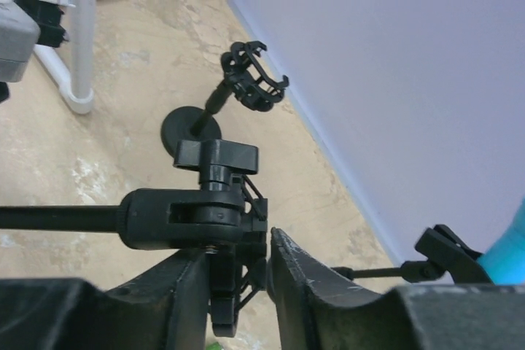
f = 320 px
### How far across, left or right, is the blue microphone from the jaws in inches? Answer in JSON. Use signs: + is left.
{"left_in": -9.0}

### depth from camera for the blue microphone
Measure in inches. Answer in JSON.
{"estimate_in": 10.4}

